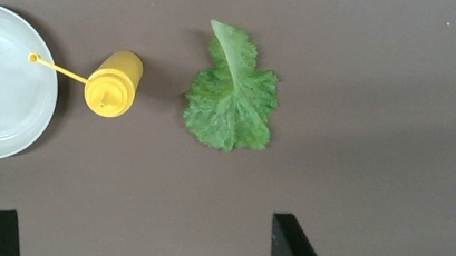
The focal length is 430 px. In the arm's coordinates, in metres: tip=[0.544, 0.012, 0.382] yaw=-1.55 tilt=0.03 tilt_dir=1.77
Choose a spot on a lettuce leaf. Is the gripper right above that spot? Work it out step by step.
Lettuce leaf: pixel (231, 97)
Where the gripper would land: (176, 76)
Offset right in the image ≈ 0.067 m
Offset up in the image ≈ -0.022 m
Image right, in the arm's axes = (cos(yaw), sin(yaw)) = (cos(-1.55), sin(-1.55)) = (0.021, -1.000)
Image up, in the arm's axes = (-sin(yaw), cos(yaw)) = (1.000, 0.021)
Move = offset right · image right + offset up · image up = 0.067 · (0.021, -1.000) + (-0.022) · (1.000, 0.021) = (-0.021, -0.067) m
New position = tip + move = (0.544, 0.012) + (-0.021, -0.067) = (0.523, -0.055) m
Distance to move = √((-0.021)² + (-0.067)²) = 0.070 m
Lined up (within 0.02 m)? 0.070 ≥ 0.02, so no
